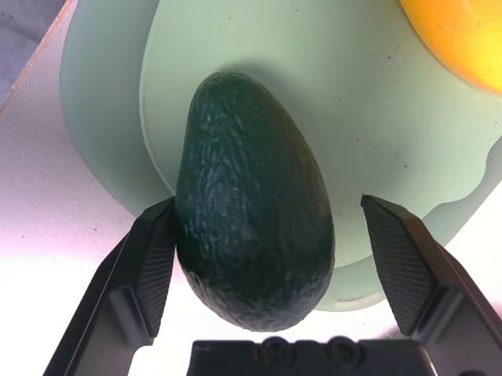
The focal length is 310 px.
Hey, how wide's the avocado? roughly 5.5 cm
From the image, estimate how long the avocado really is. roughly 9.1 cm
At what distance from the camera does the avocado appear? roughly 9.6 cm
